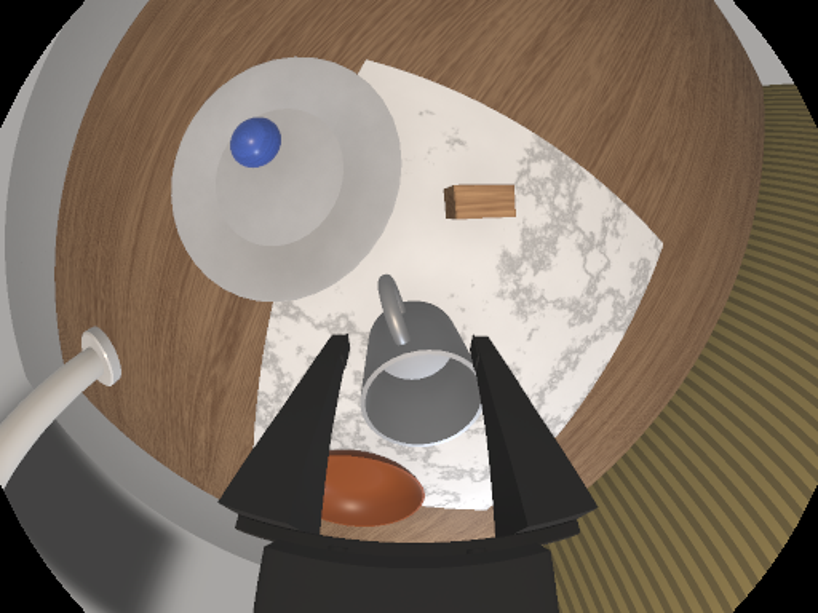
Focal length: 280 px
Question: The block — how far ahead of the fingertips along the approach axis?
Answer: Close to 7.5 cm.

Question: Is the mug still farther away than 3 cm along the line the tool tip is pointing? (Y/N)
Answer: Y

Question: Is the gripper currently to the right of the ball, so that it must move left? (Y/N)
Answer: Y

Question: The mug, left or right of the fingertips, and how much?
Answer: Should be 0.7 cm right.

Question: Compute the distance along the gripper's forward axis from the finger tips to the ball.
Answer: Around 7.3 cm to go.

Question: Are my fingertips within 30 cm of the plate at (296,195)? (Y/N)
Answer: Y

